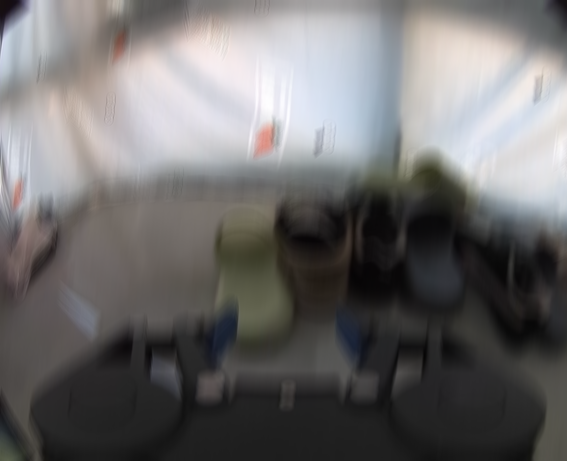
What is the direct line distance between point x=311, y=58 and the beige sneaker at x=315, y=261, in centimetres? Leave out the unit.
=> 37.2
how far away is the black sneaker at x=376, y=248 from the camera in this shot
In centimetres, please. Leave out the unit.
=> 27.9
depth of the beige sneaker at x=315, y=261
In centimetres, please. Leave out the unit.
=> 27.7
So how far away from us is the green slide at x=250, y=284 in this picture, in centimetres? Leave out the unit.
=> 31.5
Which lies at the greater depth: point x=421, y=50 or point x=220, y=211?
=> point x=220, y=211
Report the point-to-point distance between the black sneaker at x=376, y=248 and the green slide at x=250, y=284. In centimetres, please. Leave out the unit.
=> 15.3
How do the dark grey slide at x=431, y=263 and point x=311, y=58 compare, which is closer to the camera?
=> dark grey slide at x=431, y=263
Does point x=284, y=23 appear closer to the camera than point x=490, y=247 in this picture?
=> nope
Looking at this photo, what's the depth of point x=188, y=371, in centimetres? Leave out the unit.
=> 6.6
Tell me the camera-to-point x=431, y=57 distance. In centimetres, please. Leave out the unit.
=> 31.5
